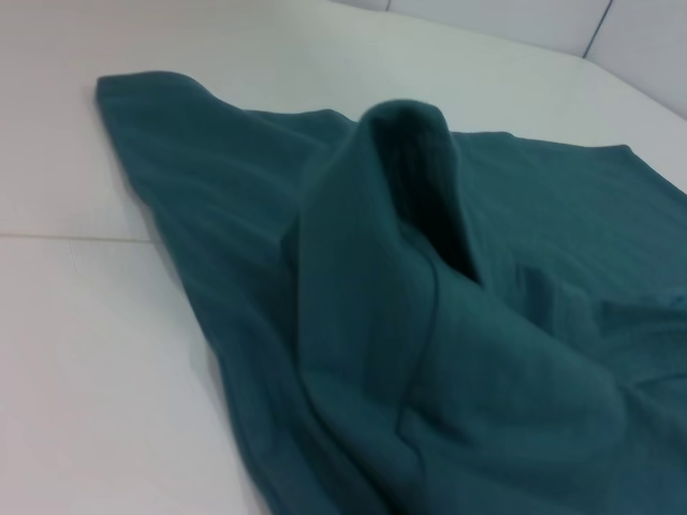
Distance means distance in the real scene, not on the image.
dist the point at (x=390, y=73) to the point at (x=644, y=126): 35.8 cm.
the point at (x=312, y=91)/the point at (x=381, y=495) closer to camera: The point at (x=381, y=495).
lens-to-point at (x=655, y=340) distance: 35.5 cm.
